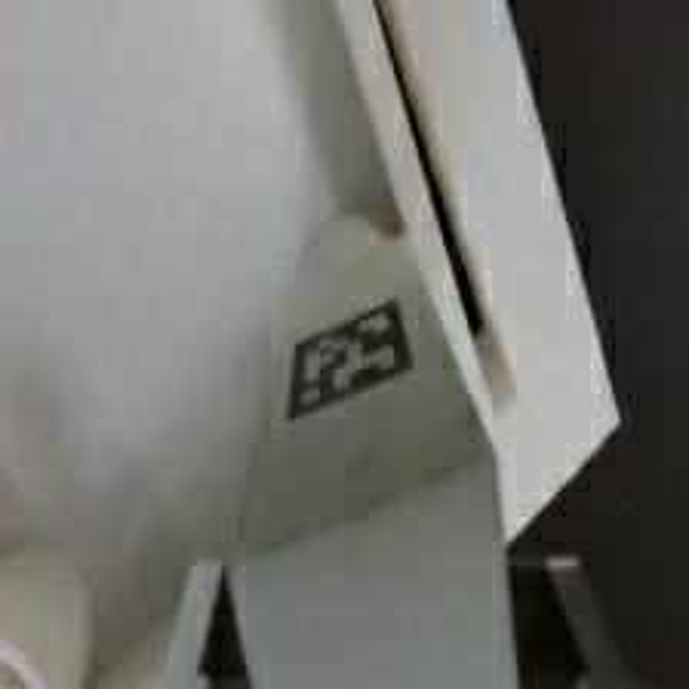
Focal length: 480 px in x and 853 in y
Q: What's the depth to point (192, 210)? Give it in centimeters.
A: about 13.4 cm
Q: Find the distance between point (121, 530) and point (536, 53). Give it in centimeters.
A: about 14.5 cm
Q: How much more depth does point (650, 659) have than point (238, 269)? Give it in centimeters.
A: about 3.5 cm
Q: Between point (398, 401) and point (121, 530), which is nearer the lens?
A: point (398, 401)
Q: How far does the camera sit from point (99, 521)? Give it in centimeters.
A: about 14.9 cm
